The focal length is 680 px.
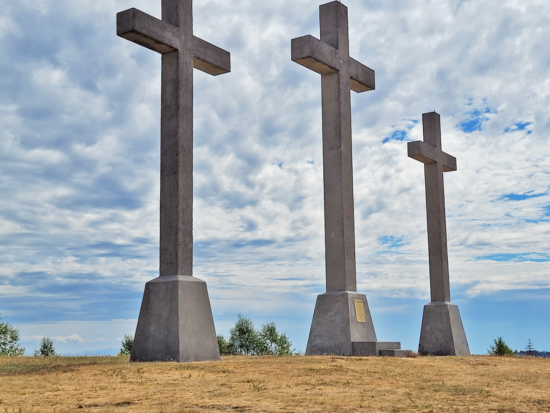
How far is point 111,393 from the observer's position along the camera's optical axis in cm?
809

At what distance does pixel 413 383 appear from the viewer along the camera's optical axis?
9.14 metres

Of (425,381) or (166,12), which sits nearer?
(425,381)

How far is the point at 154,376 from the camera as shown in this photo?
30.6 feet

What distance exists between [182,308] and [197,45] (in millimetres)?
5177

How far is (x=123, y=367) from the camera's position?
10.2 m

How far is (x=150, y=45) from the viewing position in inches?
499

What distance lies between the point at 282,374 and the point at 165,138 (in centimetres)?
512

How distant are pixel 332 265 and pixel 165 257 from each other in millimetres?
4237

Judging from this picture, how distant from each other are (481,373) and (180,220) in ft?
18.6

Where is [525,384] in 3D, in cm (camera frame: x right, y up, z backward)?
(356, -252, -963)

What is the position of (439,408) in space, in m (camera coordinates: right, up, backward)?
(1.81, -2.22, -7.50)

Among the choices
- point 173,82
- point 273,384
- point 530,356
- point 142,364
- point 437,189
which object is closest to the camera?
point 273,384

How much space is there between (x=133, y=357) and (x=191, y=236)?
2.32 m

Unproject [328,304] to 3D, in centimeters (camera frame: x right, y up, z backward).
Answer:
(114, -209, -1451)

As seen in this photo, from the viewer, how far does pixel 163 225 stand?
1229 cm

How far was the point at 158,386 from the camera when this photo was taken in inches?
338

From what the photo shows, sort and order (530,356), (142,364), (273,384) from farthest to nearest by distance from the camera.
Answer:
(530,356), (142,364), (273,384)

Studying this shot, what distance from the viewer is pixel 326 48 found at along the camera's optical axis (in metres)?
15.3

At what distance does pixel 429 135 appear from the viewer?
19.8 m

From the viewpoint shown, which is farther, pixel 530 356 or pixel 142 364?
pixel 530 356

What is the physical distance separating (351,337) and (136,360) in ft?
14.8

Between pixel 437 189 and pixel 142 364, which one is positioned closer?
pixel 142 364
